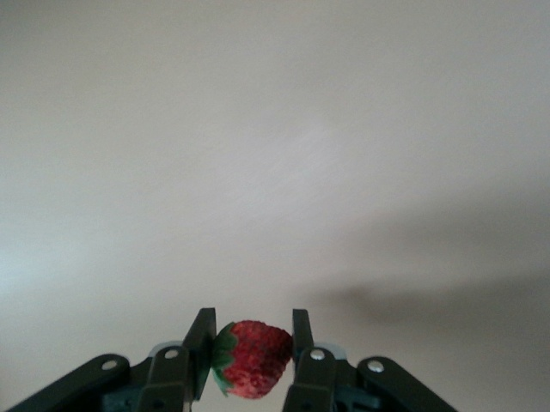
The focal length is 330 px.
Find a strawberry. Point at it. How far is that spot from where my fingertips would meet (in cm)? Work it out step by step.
Where the fingertips would meet: at (255, 328), depth ≈ 16.4 cm
Strawberry: at (253, 351), depth ≈ 13.6 cm
Forward = object depth - fingertip depth = 13.6 - 16.4 = -2.8 cm
Right of the fingertips ≈ 0.1 cm
Down from the fingertips ≈ 0.0 cm
Straight-line distance = √(forward² + right² + down²) = √((-2.8)² + 0.1² + 0.0²) = 2.8 cm
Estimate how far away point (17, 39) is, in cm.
32.1
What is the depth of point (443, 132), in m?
0.21
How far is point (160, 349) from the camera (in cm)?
12.0
